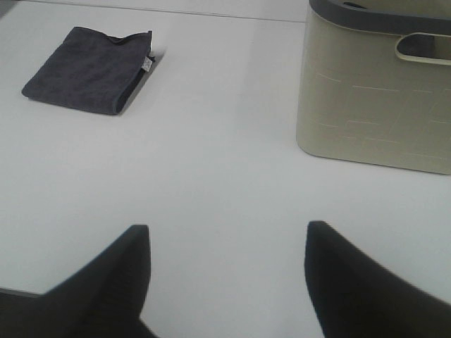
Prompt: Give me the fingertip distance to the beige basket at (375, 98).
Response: 30.7 centimeters

